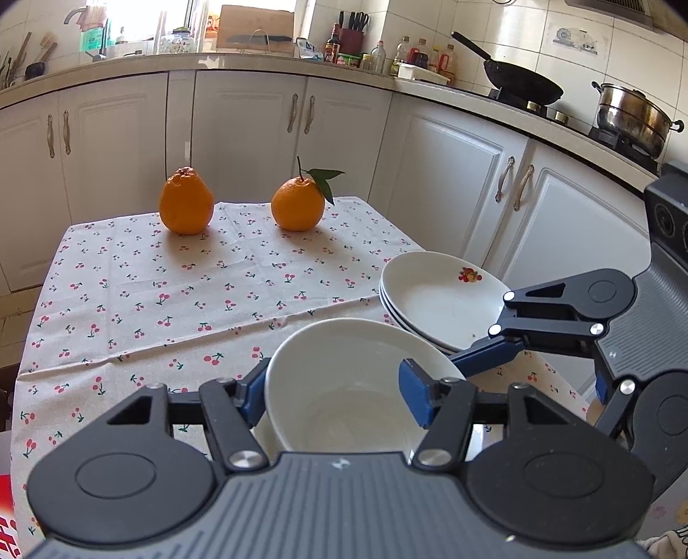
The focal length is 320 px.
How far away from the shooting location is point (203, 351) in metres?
0.27

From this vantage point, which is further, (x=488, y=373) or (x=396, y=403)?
(x=488, y=373)

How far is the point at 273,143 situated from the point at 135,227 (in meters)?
0.76

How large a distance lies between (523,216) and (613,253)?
0.949ft

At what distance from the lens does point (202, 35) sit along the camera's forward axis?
3.115 feet

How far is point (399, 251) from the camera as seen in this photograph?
49.8cm

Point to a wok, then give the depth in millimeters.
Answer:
[523,82], 769 millimeters

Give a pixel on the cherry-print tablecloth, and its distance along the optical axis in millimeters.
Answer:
(172, 293), 321 millimeters

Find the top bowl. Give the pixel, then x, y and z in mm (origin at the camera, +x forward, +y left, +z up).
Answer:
(344, 379), at (173, -2, -50)

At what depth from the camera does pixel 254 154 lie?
3.367 ft

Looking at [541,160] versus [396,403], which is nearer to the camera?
[396,403]

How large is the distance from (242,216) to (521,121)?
73.8 cm

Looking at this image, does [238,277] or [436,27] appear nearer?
[238,277]

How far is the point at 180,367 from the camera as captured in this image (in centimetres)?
25.0

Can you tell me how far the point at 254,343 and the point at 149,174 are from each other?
907 mm

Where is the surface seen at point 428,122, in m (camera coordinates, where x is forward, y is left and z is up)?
(1.002, -0.314, 0.593)

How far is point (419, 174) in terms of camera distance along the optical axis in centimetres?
110.6

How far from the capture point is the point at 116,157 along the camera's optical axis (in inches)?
30.28

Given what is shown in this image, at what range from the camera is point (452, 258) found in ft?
1.35

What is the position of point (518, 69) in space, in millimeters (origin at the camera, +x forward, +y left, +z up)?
(739, -582, 718)

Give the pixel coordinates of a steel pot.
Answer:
(632,116)
